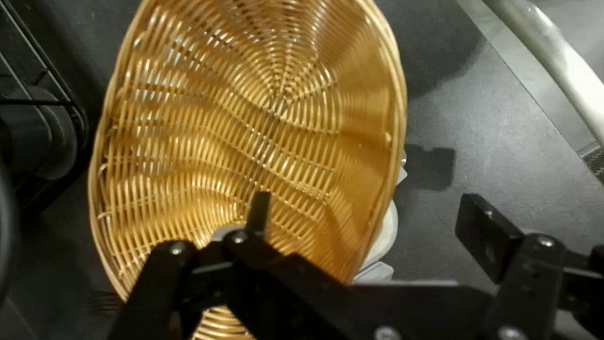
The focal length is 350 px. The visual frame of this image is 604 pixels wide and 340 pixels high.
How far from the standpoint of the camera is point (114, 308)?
41.4 centimetres

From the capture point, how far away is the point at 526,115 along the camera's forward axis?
0.236 metres

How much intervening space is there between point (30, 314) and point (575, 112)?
0.678 metres

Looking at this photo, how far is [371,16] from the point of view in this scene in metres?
0.140

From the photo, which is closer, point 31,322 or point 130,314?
point 130,314

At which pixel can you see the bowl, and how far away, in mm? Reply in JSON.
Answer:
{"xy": [264, 136], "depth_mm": 234}

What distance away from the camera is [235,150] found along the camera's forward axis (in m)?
0.241

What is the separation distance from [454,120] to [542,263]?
171 mm

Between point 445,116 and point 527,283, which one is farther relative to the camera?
point 445,116

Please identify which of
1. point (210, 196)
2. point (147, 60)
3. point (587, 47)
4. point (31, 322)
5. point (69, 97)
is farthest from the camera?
point (587, 47)

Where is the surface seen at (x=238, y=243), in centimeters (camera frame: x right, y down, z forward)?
(-2.0, 2.4, 11.1)

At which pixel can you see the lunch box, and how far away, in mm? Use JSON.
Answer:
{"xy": [388, 231], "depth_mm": 211}

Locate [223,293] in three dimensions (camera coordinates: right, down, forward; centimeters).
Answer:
(-2.6, 4.1, 11.6)

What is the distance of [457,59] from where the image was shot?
0.793 feet

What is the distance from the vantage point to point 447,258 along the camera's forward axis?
10.82 inches

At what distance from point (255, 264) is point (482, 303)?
0.198 feet

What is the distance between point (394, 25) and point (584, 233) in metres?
0.197

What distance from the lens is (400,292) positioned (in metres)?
0.093

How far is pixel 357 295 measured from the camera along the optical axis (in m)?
0.080
